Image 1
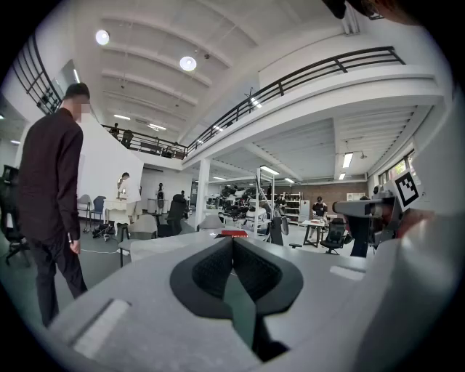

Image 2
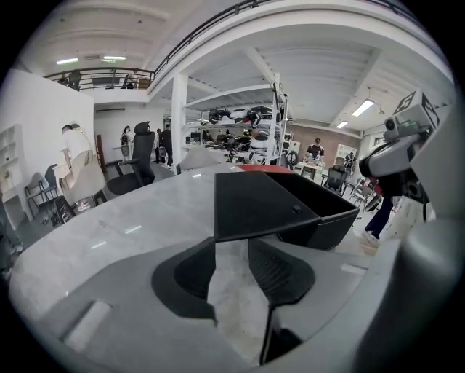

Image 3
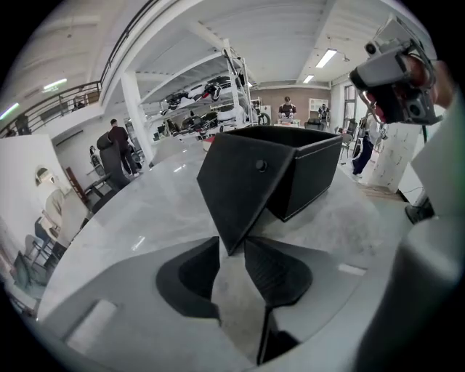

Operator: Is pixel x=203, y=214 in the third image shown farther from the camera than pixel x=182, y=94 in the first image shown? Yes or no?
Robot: No
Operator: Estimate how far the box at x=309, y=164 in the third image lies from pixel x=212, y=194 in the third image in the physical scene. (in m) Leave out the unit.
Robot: 0.14
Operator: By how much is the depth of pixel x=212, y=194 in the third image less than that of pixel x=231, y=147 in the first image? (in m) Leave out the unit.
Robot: 2.44
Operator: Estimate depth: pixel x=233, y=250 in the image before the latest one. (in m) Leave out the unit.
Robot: 0.17
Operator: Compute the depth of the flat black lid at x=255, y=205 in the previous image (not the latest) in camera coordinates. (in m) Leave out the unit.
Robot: 0.13
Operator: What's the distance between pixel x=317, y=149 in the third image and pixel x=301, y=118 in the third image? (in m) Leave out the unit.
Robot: 6.65
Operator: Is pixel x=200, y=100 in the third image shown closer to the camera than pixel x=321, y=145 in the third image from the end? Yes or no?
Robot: Yes
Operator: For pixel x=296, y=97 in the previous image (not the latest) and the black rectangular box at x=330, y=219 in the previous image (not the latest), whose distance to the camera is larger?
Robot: pixel x=296, y=97 in the previous image (not the latest)
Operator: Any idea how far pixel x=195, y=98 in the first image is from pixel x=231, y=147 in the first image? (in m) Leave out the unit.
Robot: 4.92
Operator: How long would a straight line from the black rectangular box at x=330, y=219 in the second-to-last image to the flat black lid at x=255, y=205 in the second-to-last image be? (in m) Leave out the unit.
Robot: 0.10
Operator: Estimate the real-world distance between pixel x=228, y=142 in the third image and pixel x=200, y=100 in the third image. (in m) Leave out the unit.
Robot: 1.29
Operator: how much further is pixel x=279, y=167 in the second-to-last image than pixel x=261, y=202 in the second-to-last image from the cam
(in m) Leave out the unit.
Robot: 0.46
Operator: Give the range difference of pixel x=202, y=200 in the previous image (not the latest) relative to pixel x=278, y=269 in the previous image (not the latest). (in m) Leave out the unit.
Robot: 0.25
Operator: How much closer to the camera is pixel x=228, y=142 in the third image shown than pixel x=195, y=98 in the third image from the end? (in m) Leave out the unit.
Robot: 4.80
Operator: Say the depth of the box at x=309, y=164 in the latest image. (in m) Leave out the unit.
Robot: 0.10
